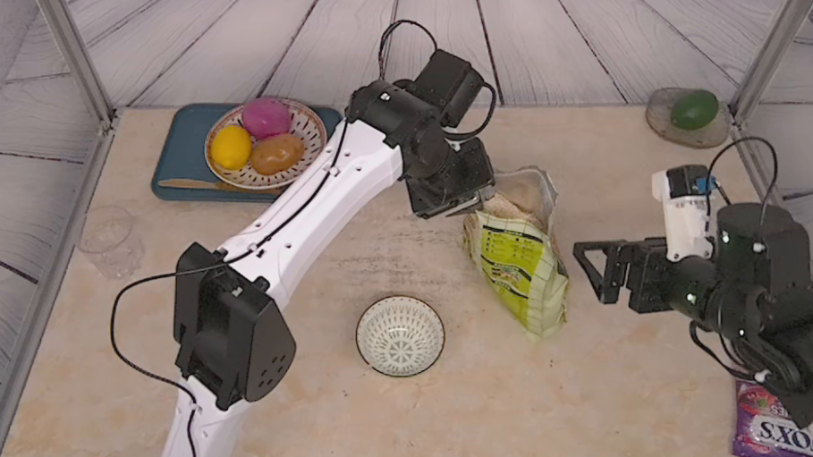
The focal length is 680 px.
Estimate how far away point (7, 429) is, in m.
0.877
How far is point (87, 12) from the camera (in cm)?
111.3
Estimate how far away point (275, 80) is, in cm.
123.0
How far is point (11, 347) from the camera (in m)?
0.987
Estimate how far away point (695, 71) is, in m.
1.215
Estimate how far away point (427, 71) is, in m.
0.699
